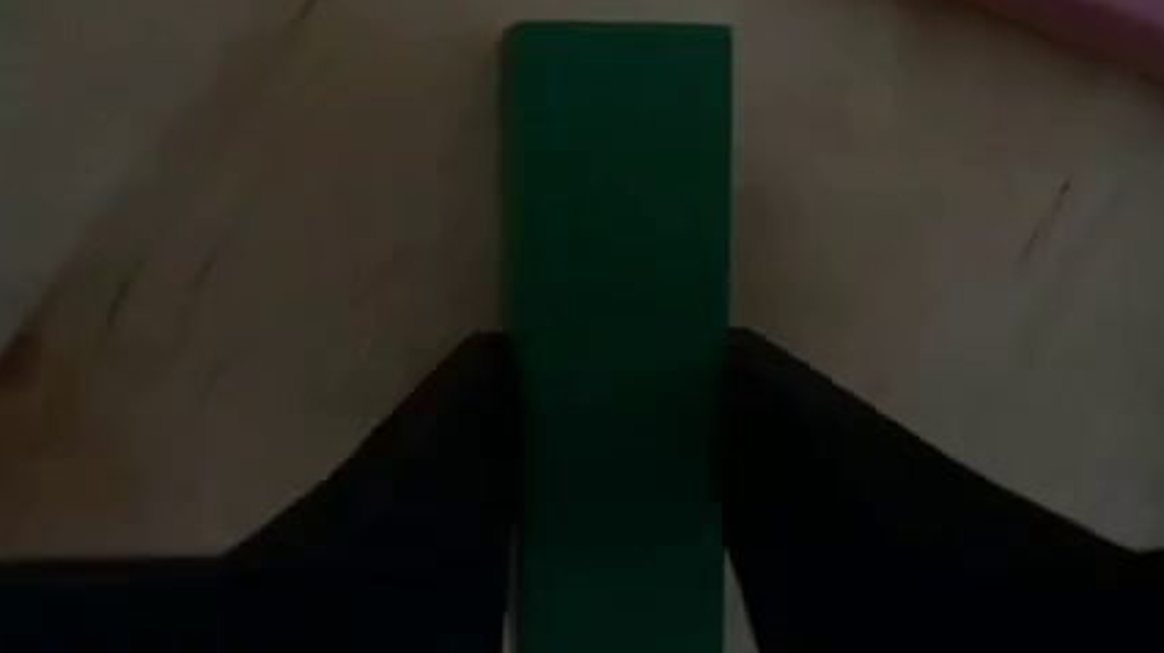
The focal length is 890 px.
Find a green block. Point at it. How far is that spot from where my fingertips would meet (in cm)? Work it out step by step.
Where the fingertips would meet: at (612, 369), depth ≈ 11.0 cm
Green block: at (613, 182), depth ≈ 8.8 cm
Ahead = object depth - fingertip depth = 8.8 - 11.0 = -2.2 cm
Right of the fingertips ≈ -0.2 cm
Down from the fingertips ≈ -2.2 cm
Total distance = √(ahead² + right² + down²) = √((-2.2)² + (-0.2)² + (-2.2)²) = 3.1 cm
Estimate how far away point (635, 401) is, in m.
0.090
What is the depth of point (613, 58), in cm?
8.9
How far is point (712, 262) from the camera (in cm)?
9.0
